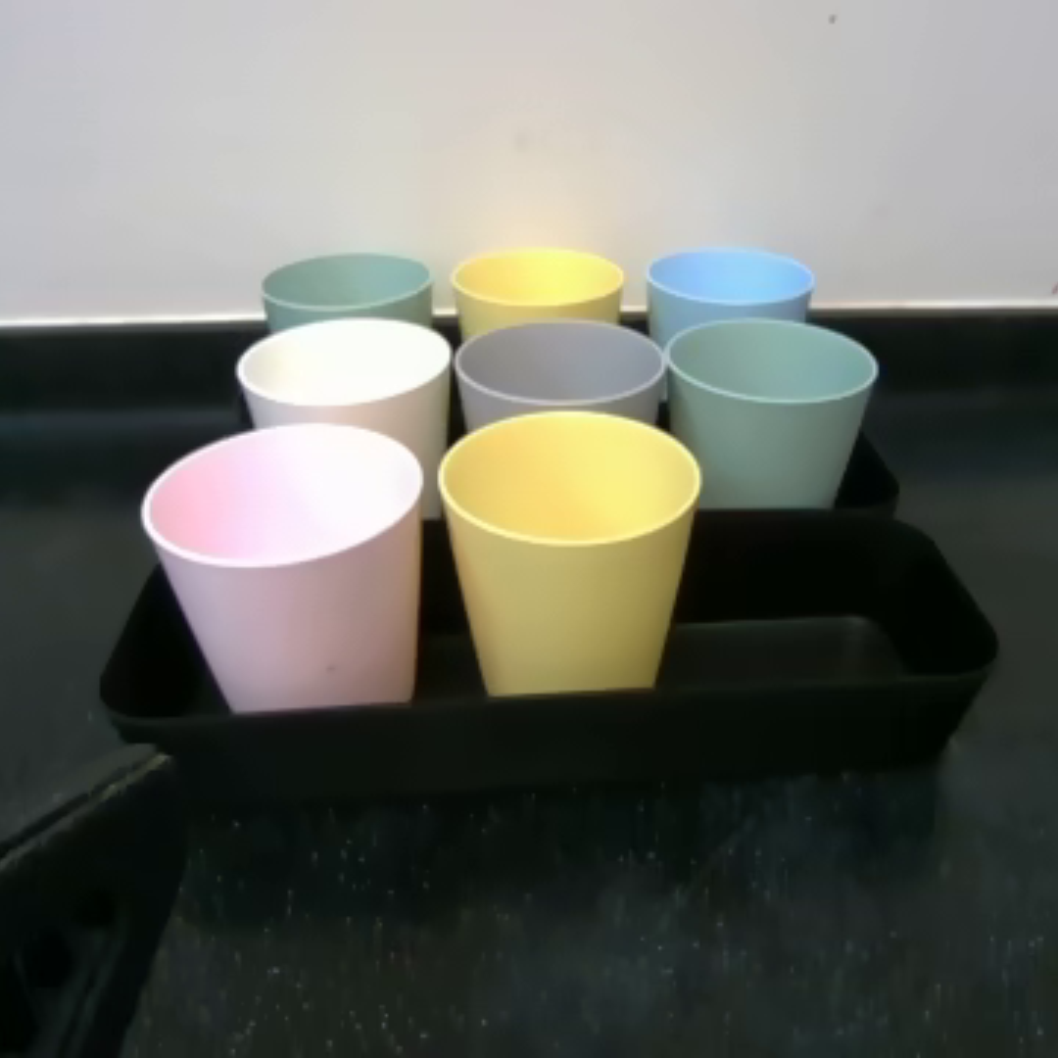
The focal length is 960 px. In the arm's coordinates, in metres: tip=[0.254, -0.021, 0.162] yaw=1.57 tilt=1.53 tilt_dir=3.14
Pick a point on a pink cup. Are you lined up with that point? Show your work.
Pink cup: at (283, 527)
Going straight down, the gripper lands: below the picture
Gap right in the picture ≈ -0.106 m
Gap up in the picture ≈ 0.190 m
Picture right, in the arm's axes = (cos(yaw), sin(yaw)) = (cos(1.57), sin(1.57)) = (0.001, 1.000)
Picture up, in the arm's axes = (-sin(yaw), cos(yaw)) = (-1.000, 0.001)
Move = gap right · picture right + gap up · picture up = -0.106 · (0.001, 1.000) + 0.190 · (-1.000, 0.001) = (-0.190, -0.106) m
Target = tip + move = (0.254, -0.021) + (-0.190, -0.106) = (0.064, -0.127) m
Distance to move = √((-0.190)² + (-0.106)²) = 0.218 m
Lined up (within 0.02 m)? 0.218 ≥ 0.02, so no
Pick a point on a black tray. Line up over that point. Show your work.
Black tray: at (830, 650)
Going straight down, the gripper lands: below the picture
Gap right in the picture ≈ 0.079 m
Gap up in the picture ≈ 0.221 m
Picture right, in the arm's axes = (cos(yaw), sin(yaw)) = (cos(1.57), sin(1.57)) = (0.001, 1.000)
Picture up, in the arm's axes = (-sin(yaw), cos(yaw)) = (-1.000, 0.001)
Move = gap right · picture right + gap up · picture up = 0.079 · (0.001, 1.000) + 0.221 · (-1.000, 0.001) = (-0.221, 0.079) m
Target = tip + move = (0.254, -0.021) + (-0.221, 0.079) = (0.033, 0.058) m
Distance to move = √((-0.221)² + 0.079²) = 0.235 m
Lined up already (within 0.02 m)? 0.235 ≥ 0.02, so no
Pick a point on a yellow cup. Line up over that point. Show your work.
Yellow cup: at (568, 483)
Going straight down, the gripper lands: below the picture
Gap right in the picture ≈ -0.017 m
Gap up in the picture ≈ 0.212 m
Picture right, in the arm's axes = (cos(yaw), sin(yaw)) = (cos(1.57), sin(1.57)) = (0.001, 1.000)
Picture up, in the arm's axes = (-sin(yaw), cos(yaw)) = (-1.000, 0.001)
Move = gap right · picture right + gap up · picture up = -0.017 · (0.001, 1.000) + 0.212 · (-1.000, 0.001) = (-0.212, -0.017) m
Target = tip + move = (0.254, -0.021) + (-0.212, -0.017) = (0.042, -0.038) m
Distance to move = √((-0.212)² + (-0.017)²) = 0.213 m
Lined up already (within 0.02 m)? 0.213 ≥ 0.02, so no
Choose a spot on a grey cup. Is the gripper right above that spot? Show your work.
Grey cup: at (562, 365)
Going straight down, the gripper lands: below the picture
Gap right in the picture ≈ -0.026 m
Gap up in the picture ≈ 0.301 m
Picture right, in the arm's axes = (cos(yaw), sin(yaw)) = (cos(1.57), sin(1.57)) = (0.001, 1.000)
Picture up, in the arm's axes = (-sin(yaw), cos(yaw)) = (-1.000, 0.001)
Move = gap right · picture right + gap up · picture up = -0.026 · (0.001, 1.000) + 0.301 · (-1.000, 0.001) = (-0.301, -0.026) m
Target = tip + move = (0.254, -0.021) + (-0.301, -0.026) = (-0.047, -0.047) m
Distance to move = √((-0.301)² + (-0.026)²) = 0.302 m
Lined up (within 0.02 m)? 0.302 ≥ 0.02, so no
